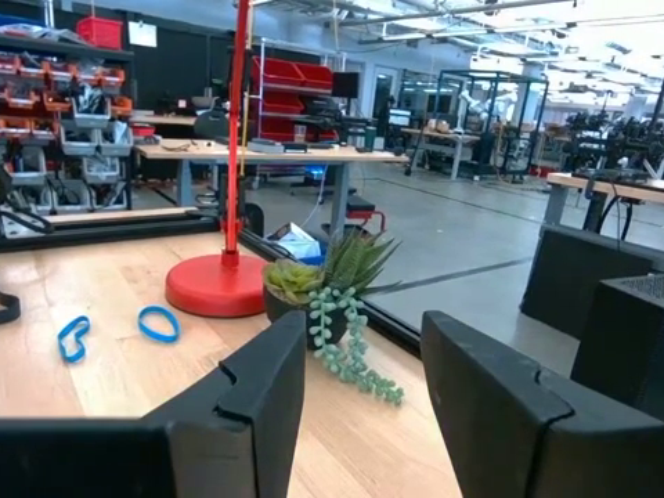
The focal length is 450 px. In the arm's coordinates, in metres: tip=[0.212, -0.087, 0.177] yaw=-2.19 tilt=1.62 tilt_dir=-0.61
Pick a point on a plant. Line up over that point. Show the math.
Plant: pixel (291, 277)
Where the gripper would land: below the picture
Gap right in the picture ≈ -0.032 m
Gap up in the picture ≈ 0.319 m
Picture right, in the arm's axes = (cos(yaw), sin(yaw)) = (cos(-2.19), sin(-2.19)) = (-0.580, -0.814)
Picture up, in the arm's axes = (-sin(yaw), cos(yaw)) = (0.814, -0.580)
Move = gap right × picture right + gap up × picture up = -0.032 × (-0.580, -0.814) + 0.319 × (0.814, -0.580) = (0.278, -0.159) m
Goal = tip + move = (0.212, -0.087) + (0.278, -0.159) = (0.490, -0.246) m
Distance to move = √(0.278² + (-0.159)²) = 0.320 m
Lined up already (within 0.02 m)? 0.320 ≥ 0.02, so no
